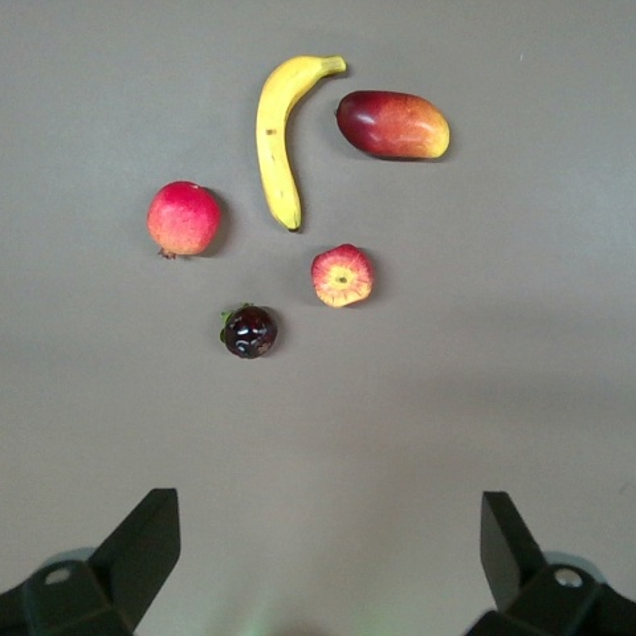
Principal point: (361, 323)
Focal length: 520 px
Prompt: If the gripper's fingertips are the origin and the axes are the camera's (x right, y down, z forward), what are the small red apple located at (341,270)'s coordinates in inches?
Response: (-0.5, -4.6, 14.9)

